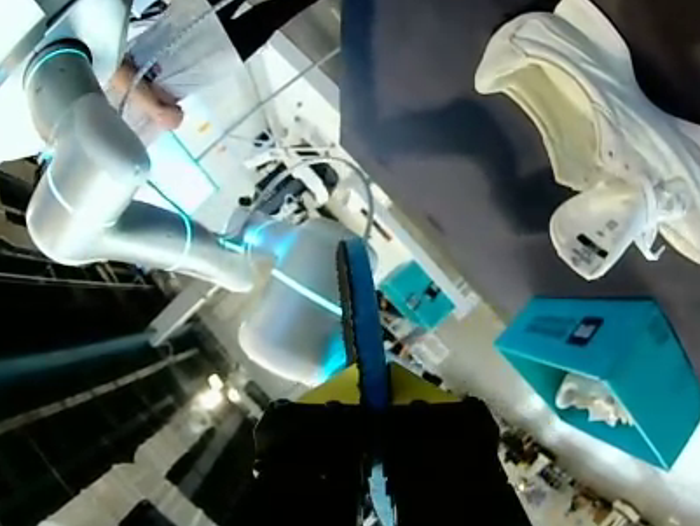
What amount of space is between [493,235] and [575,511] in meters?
8.930

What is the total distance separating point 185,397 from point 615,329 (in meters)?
6.955

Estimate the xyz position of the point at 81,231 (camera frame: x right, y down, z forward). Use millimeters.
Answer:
(-327, -28, 361)

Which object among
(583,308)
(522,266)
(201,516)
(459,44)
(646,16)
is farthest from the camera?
(201,516)

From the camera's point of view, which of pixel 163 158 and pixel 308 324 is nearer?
pixel 308 324

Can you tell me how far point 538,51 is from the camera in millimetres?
202

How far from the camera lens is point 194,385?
644.0 cm

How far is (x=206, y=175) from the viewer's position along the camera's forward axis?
184.5 centimetres

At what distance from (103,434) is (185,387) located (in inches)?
91.89

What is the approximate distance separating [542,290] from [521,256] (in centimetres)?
10.0

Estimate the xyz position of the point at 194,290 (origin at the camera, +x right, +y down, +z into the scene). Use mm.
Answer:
(-2756, 541, 6157)

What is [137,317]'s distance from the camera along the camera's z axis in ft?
19.376

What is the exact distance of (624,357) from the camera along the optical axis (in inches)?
14.73

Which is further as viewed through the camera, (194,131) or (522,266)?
(194,131)

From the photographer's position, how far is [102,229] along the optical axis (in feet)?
1.300

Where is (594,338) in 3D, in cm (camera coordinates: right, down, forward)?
(35.5, 12.1, 45.1)

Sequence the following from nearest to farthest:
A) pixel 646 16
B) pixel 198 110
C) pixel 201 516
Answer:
1. pixel 646 16
2. pixel 198 110
3. pixel 201 516

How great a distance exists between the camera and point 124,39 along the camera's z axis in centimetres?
46.2

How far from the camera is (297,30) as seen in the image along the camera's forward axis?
2.430 m

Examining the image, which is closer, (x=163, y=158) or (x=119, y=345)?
(x=163, y=158)

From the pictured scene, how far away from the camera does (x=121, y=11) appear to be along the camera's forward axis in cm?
40.0

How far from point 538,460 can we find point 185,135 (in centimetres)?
903.7

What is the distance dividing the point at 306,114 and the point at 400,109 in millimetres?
2938
